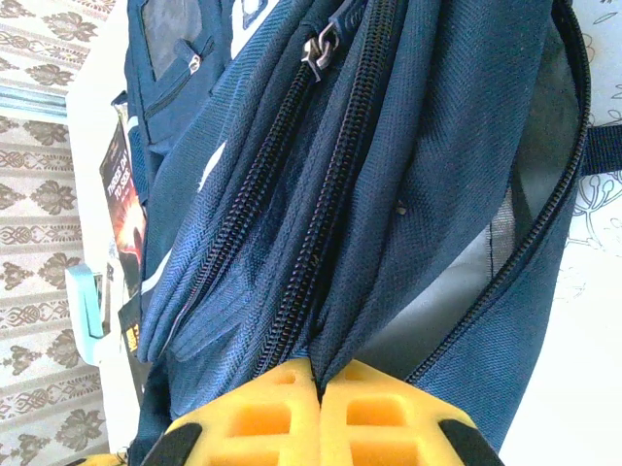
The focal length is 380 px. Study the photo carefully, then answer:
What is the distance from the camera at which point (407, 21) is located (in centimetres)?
9.0

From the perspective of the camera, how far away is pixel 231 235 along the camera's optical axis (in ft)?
0.327

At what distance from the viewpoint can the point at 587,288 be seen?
0.536 feet

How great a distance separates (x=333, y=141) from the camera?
0.088 metres

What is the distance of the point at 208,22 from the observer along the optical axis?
0.272m

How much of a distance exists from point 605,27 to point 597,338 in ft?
0.427

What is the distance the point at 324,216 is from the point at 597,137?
0.142 m

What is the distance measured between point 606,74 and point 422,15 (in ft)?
0.386

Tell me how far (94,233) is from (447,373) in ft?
2.055

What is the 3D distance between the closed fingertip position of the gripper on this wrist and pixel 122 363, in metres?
0.560

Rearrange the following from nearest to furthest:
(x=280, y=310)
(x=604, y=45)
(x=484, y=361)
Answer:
(x=280, y=310), (x=484, y=361), (x=604, y=45)

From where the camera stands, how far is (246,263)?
101mm

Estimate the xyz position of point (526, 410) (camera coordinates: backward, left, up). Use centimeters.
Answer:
(-18.2, -10.3, -8.6)

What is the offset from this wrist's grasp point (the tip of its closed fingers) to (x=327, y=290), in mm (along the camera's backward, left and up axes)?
(6, -2, 22)

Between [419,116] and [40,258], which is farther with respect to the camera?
[40,258]

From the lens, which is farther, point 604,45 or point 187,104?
point 187,104

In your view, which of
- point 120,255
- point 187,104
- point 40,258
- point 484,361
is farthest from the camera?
point 40,258

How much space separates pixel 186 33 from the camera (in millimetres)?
298

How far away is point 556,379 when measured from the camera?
0.173 metres

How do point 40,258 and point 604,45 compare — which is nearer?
point 604,45

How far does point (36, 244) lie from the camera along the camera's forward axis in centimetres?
67.6

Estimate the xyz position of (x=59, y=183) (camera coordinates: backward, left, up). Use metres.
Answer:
(-0.727, 0.492, 0.094)

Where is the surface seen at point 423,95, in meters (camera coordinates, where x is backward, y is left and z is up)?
(-0.089, -0.026, 0.032)

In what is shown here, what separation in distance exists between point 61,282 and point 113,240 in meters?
0.237

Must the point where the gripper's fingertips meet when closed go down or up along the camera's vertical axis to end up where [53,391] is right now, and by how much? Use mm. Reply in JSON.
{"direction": "down", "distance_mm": 236}

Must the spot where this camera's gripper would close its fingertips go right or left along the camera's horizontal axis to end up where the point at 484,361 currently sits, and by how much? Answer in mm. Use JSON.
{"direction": "right", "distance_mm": 58}

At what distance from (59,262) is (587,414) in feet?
2.604
